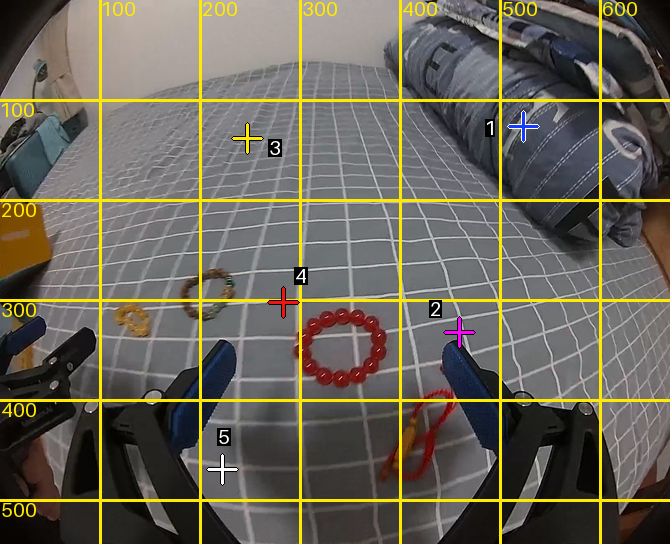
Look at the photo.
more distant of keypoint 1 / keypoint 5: Keypoint 1
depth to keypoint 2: 21 centimetres
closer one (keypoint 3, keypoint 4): Keypoint 4
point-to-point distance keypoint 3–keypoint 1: 51 centimetres
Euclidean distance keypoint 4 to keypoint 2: 16 centimetres
